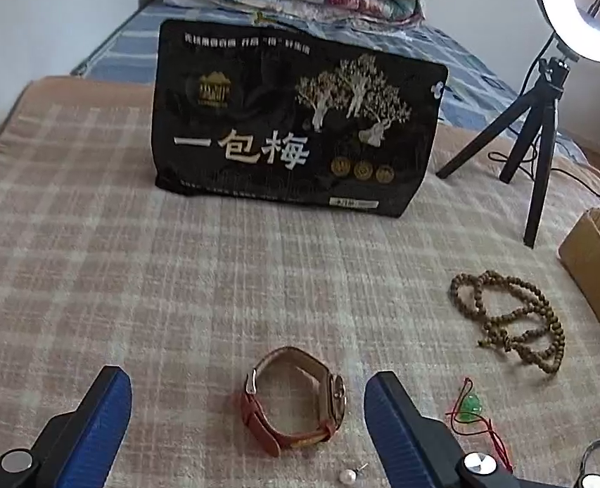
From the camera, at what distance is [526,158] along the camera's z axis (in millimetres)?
623

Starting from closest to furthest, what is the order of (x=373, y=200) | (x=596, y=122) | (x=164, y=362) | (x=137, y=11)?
(x=164, y=362), (x=373, y=200), (x=137, y=11), (x=596, y=122)

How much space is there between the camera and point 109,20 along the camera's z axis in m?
0.746

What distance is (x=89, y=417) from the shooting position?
3.30 inches

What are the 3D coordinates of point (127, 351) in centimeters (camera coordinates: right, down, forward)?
(-10.3, 6.5, 24.2)

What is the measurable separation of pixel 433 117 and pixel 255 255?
0.194m

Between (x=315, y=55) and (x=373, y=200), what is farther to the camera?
(x=373, y=200)

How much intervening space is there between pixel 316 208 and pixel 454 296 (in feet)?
0.479

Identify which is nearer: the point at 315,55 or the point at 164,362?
the point at 164,362

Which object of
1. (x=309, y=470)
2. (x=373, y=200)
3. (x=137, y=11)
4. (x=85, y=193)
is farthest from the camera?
(x=137, y=11)

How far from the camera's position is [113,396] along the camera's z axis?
9.8 cm

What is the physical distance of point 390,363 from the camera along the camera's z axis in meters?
0.283

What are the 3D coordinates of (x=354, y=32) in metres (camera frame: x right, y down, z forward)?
(0.157, -0.560, 1.056)

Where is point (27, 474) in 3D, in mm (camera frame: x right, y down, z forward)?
(-50, 44, 61)

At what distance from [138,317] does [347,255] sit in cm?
17.3

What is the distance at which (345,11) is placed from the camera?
106.0 centimetres

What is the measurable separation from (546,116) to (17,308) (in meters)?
0.518

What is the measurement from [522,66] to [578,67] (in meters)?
0.342

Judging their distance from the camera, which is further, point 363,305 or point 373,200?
point 373,200

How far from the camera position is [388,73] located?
33.2 centimetres

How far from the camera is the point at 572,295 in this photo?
15.28 inches

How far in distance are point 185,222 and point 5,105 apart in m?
0.287

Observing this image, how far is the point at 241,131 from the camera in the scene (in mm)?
345
